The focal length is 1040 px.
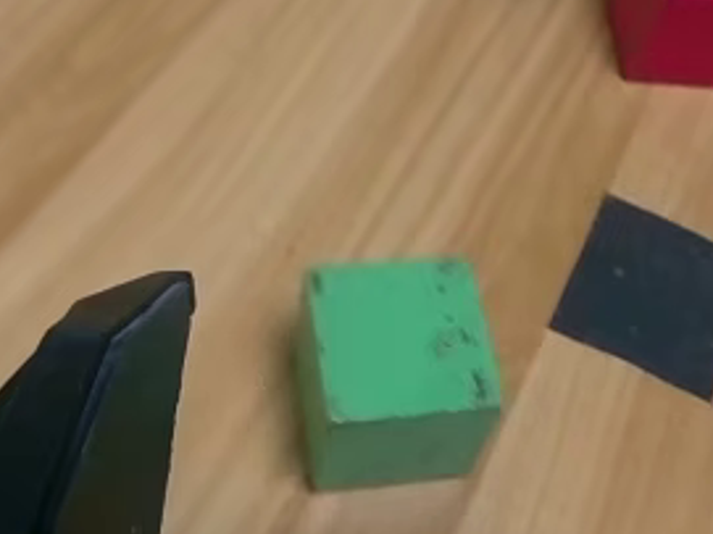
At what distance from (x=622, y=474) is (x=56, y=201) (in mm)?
169

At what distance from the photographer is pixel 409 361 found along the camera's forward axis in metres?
0.23

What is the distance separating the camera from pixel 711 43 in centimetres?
32.9

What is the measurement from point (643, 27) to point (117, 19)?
167 millimetres

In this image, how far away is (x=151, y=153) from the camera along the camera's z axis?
0.30 meters

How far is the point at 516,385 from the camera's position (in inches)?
10.80

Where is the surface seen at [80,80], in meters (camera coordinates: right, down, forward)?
(-0.082, -0.056, 0.317)

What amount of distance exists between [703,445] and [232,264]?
5.30 inches

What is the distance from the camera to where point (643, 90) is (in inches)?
13.47

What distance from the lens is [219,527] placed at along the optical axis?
24.5 centimetres

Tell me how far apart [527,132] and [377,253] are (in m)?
0.07

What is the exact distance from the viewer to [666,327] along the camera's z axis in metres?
0.29

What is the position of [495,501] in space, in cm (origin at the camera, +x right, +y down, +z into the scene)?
(3.4, 5.8, 25.5)

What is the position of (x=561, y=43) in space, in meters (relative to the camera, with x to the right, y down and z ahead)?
(0.069, -0.075, 0.350)

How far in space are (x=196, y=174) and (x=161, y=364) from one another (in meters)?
0.20

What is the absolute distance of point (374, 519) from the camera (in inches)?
9.83

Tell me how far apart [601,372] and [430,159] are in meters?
0.08

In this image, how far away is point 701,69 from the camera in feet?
1.11
